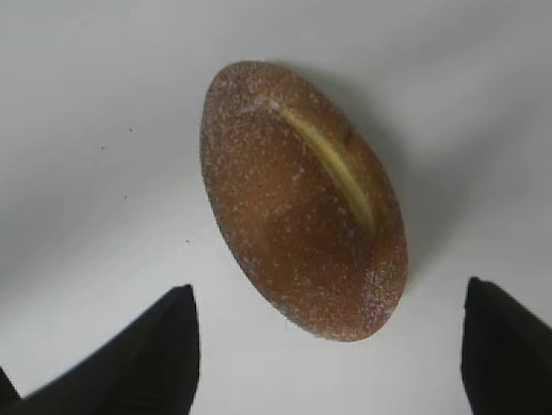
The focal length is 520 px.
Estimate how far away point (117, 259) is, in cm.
23.3
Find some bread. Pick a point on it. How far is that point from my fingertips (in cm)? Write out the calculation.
Where the fingertips would meet: at (330, 319), depth ≈ 12.1 cm
Bread: at (294, 207), depth ≈ 17.1 cm
Forward = object depth - fingertip depth = 17.1 - 12.1 = 5.0 cm
Right of the fingertips ≈ -1.2 cm
Down from the fingertips ≈ -2.6 cm
Distance = √(forward² + right² + down²) = √(5.0² + (-1.2)² + (-2.6)²) = 5.8 cm
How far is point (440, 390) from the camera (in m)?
0.241
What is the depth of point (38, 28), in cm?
22.6
